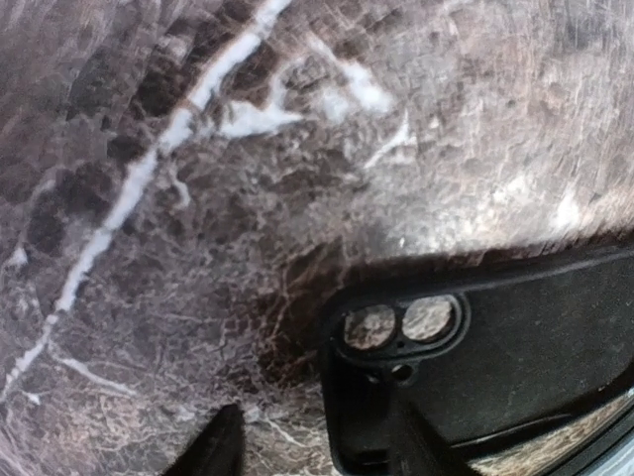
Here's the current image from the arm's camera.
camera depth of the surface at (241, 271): 9.1 cm
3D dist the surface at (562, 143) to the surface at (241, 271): 10.4 cm
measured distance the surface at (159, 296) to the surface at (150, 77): 6.2 cm
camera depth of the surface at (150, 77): 7.7 cm
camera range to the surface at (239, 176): 8.5 cm
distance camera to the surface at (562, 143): 8.1 cm
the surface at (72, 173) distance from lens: 8.3 cm
